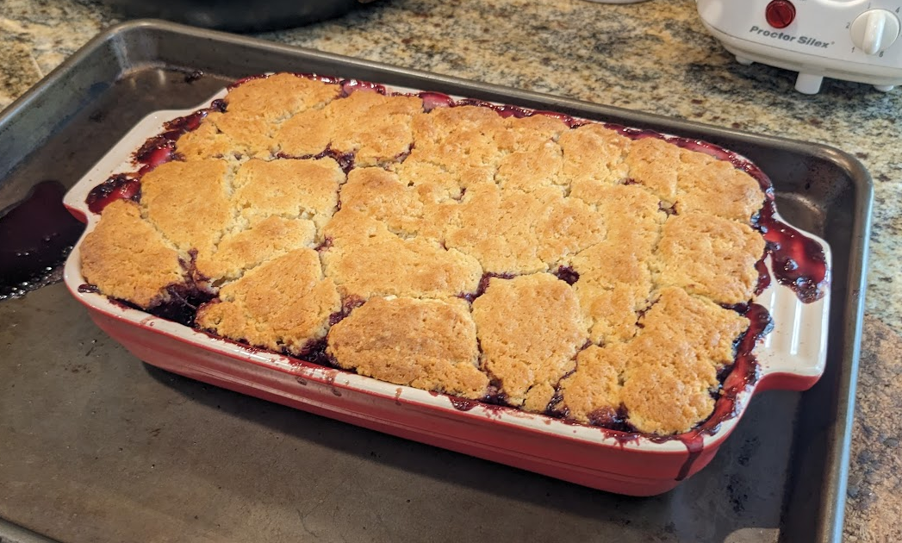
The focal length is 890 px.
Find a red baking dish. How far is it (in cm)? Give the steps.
Position in the image: (448, 412)
Edges: (70, 288), (811, 385)
Size in the image = sqrt((811 - 70)**2 + (385 - 288)**2) = 747 px
True size ~ 31.3 cm
Distance from the camera = focal length * true size / size in the image = 890 * 31.3 / 747 = 37.3 cm
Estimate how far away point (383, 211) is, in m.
0.427
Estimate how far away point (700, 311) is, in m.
0.380
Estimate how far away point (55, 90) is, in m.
0.546
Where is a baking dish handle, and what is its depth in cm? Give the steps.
Position in the image: (793, 337)
Edges: (786, 388), (811, 236)
Size in the image = sqrt((811 - 786)**2 + (388 - 236)**2) = 154 px
True size ~ 6.4 cm
Distance from the camera = focal length * true size / size in the image = 890 * 6.4 / 154 = 37.0 cm
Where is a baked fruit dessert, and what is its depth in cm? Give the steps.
Position in the image: (444, 247)
Edges: (97, 193), (752, 296)
Size in the image = sqrt((752 - 97)**2 + (296 - 193)**2) = 663 px
True size ~ 30.7 cm
Distance from the camera = focal length * true size / size in the image = 890 * 30.7 / 663 = 41.2 cm
